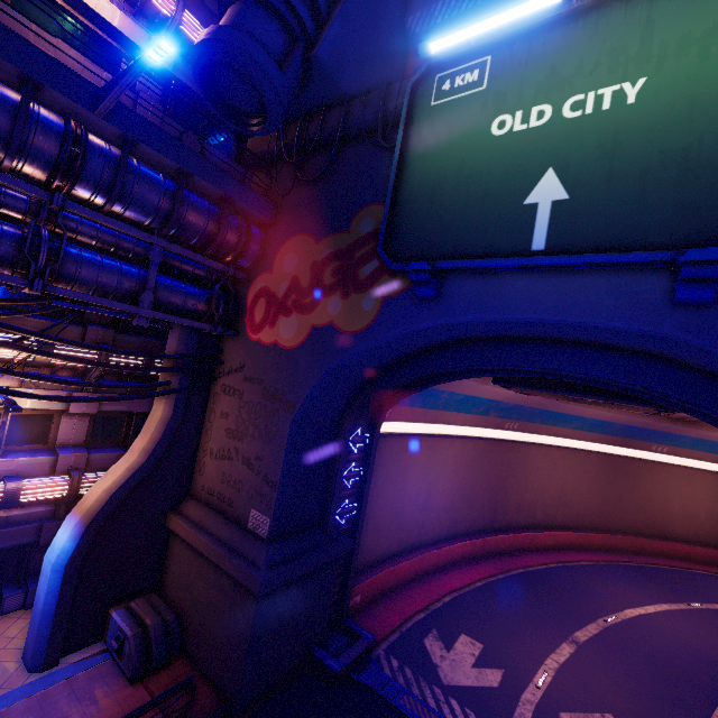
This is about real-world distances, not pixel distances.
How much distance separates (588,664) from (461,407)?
1214 centimetres

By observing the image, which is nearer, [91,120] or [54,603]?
[91,120]

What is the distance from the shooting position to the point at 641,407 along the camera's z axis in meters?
11.5

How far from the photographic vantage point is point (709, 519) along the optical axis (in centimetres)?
3106

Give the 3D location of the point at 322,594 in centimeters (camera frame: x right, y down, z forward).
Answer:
(-132, 851, 1300)

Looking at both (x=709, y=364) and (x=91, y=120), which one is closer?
(x=709, y=364)

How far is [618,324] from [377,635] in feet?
48.3

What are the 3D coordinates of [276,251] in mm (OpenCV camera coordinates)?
(-2979, -3870, 12969)

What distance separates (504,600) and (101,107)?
25591 millimetres

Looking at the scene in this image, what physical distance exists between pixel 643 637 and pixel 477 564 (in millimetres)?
8233

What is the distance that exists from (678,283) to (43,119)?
13.5 m

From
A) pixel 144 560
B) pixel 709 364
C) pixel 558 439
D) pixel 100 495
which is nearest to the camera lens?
pixel 709 364

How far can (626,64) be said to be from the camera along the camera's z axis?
689cm

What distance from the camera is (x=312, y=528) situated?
1279cm

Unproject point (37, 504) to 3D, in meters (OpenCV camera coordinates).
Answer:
(-11.56, 5.23, 12.91)

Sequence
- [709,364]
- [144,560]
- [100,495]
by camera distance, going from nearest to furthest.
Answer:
[709,364]
[100,495]
[144,560]

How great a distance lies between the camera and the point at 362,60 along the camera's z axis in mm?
11516

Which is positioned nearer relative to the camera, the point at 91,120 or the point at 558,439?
the point at 91,120

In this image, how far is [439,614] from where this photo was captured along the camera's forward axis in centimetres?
1689

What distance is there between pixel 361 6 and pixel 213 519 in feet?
57.1

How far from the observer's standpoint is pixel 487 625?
16.7 m

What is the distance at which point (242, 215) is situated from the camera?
43.1 ft

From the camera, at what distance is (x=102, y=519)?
1123cm
